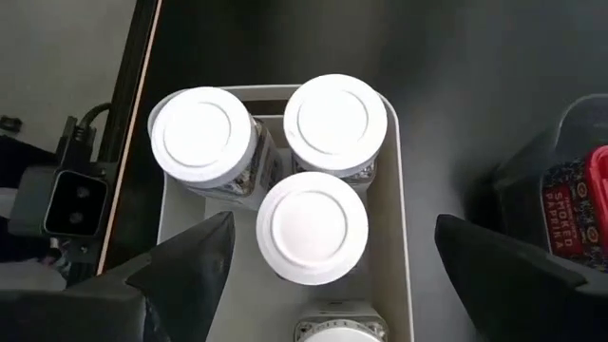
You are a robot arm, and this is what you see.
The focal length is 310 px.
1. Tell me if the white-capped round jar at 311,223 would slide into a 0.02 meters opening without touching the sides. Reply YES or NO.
NO
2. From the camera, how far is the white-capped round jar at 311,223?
124 millimeters
